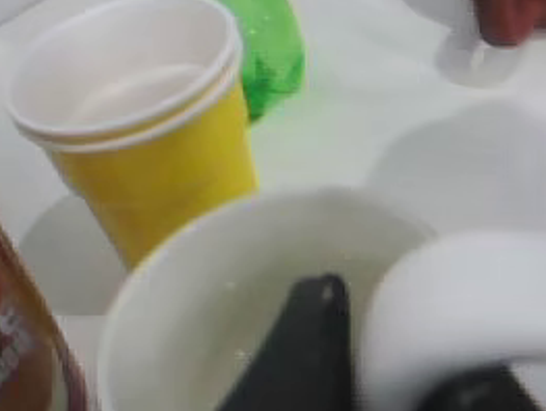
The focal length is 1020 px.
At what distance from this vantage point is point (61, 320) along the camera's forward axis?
359 mm

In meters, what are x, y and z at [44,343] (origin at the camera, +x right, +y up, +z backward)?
(-0.062, -0.037, -0.294)

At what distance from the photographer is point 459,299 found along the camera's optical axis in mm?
88

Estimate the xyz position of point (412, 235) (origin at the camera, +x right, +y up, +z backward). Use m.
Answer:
(0.031, -0.007, -0.231)

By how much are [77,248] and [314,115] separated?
4.09 inches

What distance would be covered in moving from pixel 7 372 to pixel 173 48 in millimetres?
118

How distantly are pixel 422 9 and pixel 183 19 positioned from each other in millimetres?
150

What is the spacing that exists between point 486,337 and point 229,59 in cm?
22.4

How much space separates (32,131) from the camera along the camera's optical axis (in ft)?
0.972

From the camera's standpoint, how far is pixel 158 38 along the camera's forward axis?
34.1cm

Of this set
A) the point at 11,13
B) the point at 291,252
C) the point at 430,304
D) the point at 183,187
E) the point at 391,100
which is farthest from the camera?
the point at 11,13

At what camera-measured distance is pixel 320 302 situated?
0.366ft

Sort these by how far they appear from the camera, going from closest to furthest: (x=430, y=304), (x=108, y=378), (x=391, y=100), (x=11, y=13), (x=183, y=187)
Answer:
(x=430, y=304), (x=108, y=378), (x=183, y=187), (x=391, y=100), (x=11, y=13)

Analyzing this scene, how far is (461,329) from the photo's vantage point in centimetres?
8.7

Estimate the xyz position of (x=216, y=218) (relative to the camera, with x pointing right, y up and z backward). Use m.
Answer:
(-0.013, -0.003, -0.244)

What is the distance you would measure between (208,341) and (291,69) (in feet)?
0.631

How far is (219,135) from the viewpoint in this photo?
0.307 m

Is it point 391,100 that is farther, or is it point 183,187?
point 391,100

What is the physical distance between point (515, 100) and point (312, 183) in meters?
0.084

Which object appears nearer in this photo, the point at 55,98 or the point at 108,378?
the point at 108,378

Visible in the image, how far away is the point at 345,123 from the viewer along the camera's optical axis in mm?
399

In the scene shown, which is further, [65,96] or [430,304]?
[65,96]

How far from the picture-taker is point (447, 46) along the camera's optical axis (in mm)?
421
